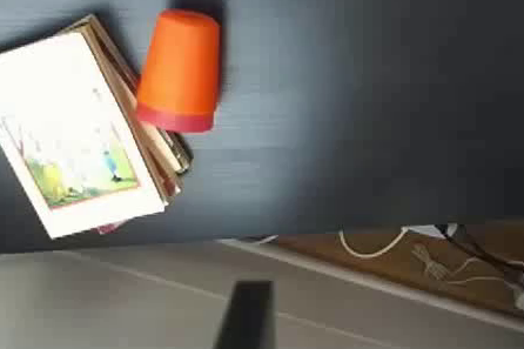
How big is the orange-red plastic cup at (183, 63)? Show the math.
True size ≈ 11.0 cm
Endpoints: (171, 129), (193, 11)
Apparent size = sqrt((193 - 171)^2 + (129 - 11)^2) = 120 px
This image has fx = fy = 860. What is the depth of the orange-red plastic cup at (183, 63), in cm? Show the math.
Depth = focal length * true size / apparent size = 860 * 11.0 / 120 = 78.8 cm
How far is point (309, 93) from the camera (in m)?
0.88
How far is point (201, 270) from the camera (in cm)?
136.2
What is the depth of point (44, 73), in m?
0.81
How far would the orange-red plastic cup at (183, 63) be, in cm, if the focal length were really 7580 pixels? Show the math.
Depth = focal length * true size / apparent size = 7580 * 11.0 / 120 = 694.8 cm
